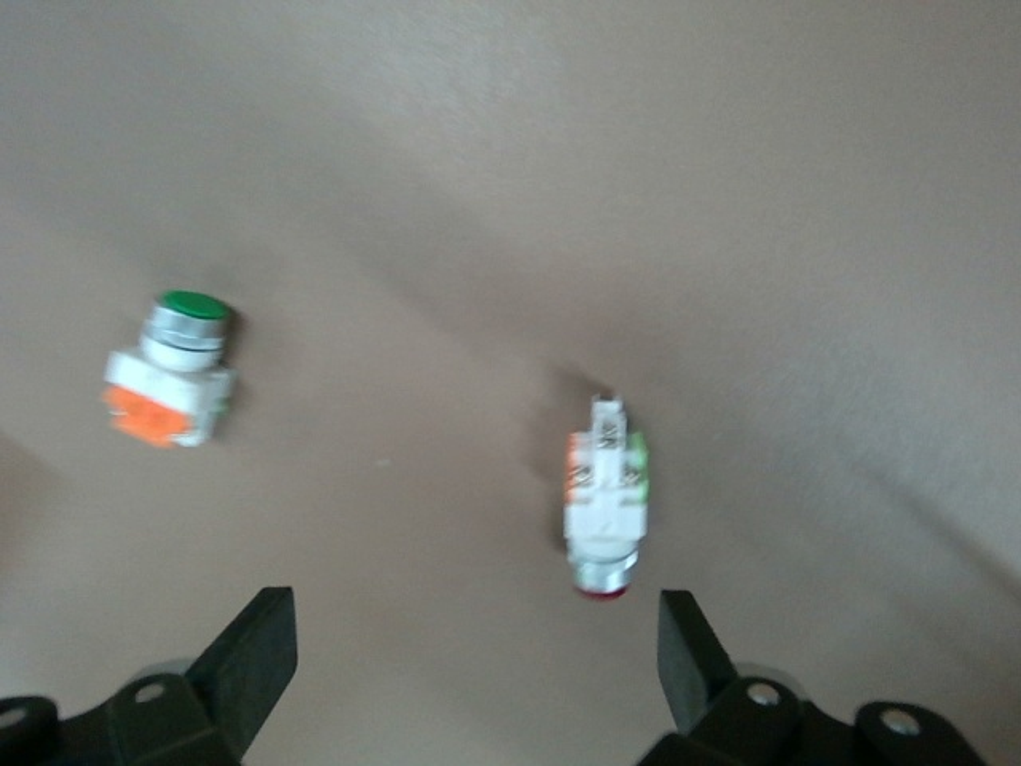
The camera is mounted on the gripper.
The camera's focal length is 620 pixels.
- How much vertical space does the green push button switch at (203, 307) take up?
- 2.0 cm
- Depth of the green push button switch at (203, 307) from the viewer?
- 26.0 cm
